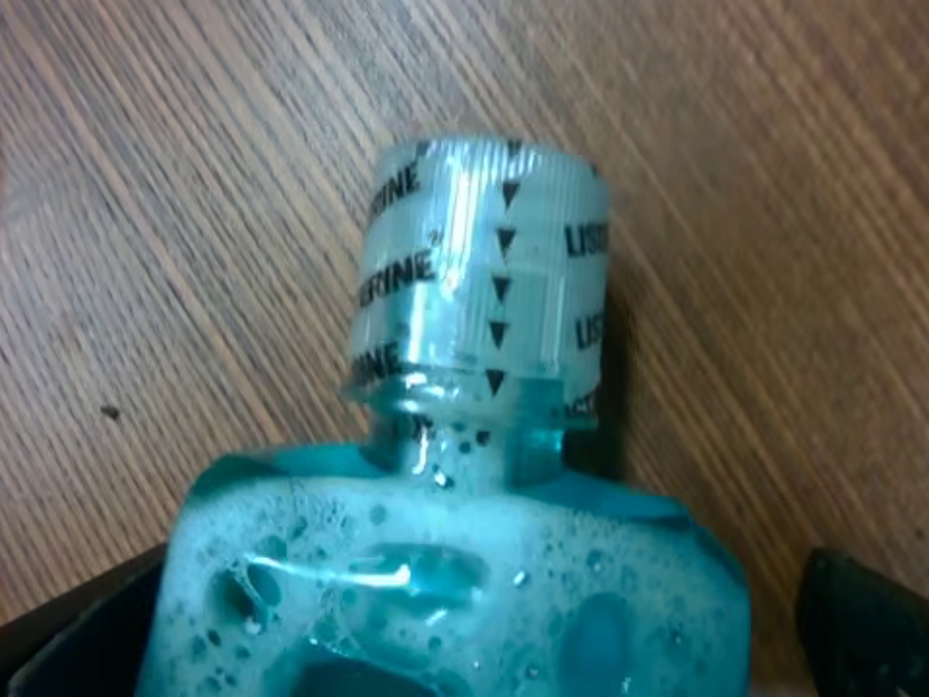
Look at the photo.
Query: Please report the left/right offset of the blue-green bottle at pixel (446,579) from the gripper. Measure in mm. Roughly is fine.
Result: left by 5 mm
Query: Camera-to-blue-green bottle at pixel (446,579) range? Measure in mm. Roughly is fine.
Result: 65 mm
